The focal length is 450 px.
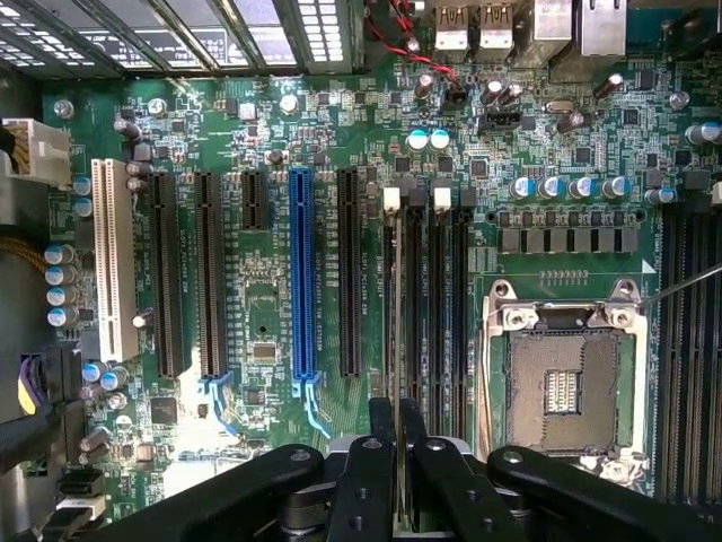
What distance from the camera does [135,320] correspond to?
18.9 centimetres

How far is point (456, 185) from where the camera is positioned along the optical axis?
0.643 ft

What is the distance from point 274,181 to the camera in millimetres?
197

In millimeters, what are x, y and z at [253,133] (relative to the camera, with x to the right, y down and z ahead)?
(-47, -63, 196)

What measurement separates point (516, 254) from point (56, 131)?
206mm

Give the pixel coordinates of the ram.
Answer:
(397, 340)

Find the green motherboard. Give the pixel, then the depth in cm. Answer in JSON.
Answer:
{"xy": [260, 340], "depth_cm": 20.2}

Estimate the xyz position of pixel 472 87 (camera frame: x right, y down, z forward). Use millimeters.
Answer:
(49, -82, 193)

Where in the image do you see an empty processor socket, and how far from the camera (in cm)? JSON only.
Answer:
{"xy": [561, 391], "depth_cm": 19.9}

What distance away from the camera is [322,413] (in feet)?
0.668

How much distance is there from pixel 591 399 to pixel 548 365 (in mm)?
26

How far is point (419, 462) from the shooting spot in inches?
3.98

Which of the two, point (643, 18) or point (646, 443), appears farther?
point (646, 443)

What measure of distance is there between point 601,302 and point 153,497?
0.739 feet

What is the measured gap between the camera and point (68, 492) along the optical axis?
198 mm

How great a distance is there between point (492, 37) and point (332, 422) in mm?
177

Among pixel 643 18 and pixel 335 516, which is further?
pixel 643 18

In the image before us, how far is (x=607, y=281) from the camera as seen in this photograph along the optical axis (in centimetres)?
19.7

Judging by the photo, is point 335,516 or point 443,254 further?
point 443,254

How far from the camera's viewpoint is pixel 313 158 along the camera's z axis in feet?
0.645
